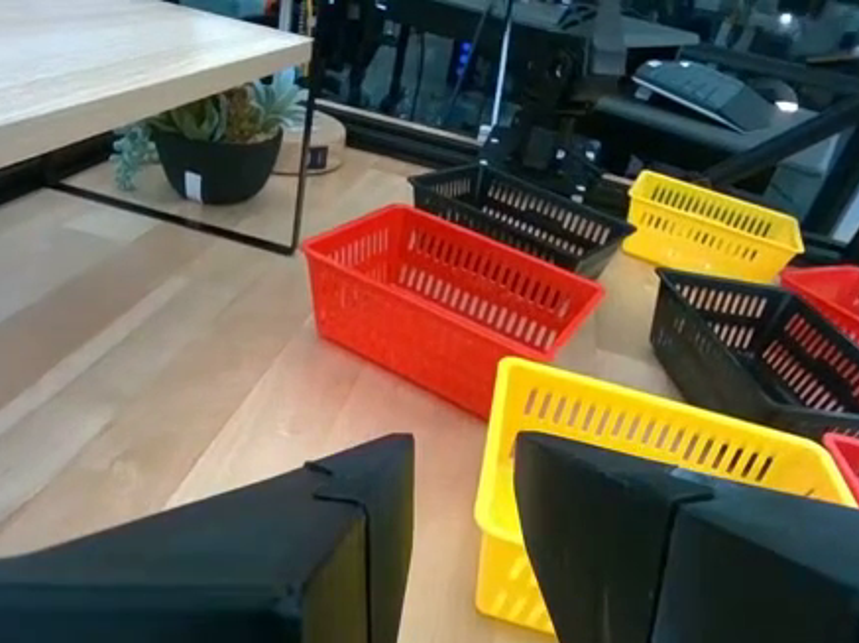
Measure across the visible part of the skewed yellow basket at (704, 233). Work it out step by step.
Physical size ≈ 15.1 cm
Opposite edges: (629, 210), (789, 259)
Size in the image = √((789 − 629)² + (259 − 210)²) = 167 px
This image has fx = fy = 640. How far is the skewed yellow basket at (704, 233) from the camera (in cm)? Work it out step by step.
Distance = focal length × physical size / size in the image = 640 × 15.1 / 167 = 57.9 cm
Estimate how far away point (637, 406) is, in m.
0.296
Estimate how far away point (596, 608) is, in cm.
7.6
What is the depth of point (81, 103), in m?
0.209
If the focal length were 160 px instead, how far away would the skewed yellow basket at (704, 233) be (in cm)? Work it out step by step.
Distance = focal length × physical size / size in the image = 160 × 15.1 / 167 = 14.5 cm
